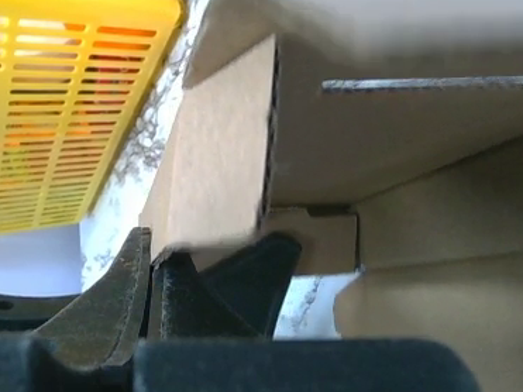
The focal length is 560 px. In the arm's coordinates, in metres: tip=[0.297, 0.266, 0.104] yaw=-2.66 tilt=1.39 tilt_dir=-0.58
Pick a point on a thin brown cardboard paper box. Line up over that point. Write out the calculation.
Thin brown cardboard paper box: pixel (433, 136)
Going straight down, the gripper lands at: (411, 243)
Offset right in the image ≈ 0.045 m
Offset up in the image ≈ 0.023 m
Image right, in the arm's axes = (cos(yaw), sin(yaw)) = (cos(-2.66), sin(-2.66)) = (-0.886, -0.463)
Image up, in the arm's axes = (-sin(yaw), cos(yaw)) = (0.463, -0.886)
Move = offset right × image right + offset up × image up = 0.045 × (-0.886, -0.463) + 0.023 × (0.463, -0.886) = (-0.029, -0.041) m
Goal = tip + move = (0.297, 0.266) + (-0.029, -0.041) = (0.268, 0.225) m
Length of the move = √((-0.029)² + (-0.041)²) = 0.050 m
Already lined up (within 0.02 m)? 0.050 ≥ 0.02, so no
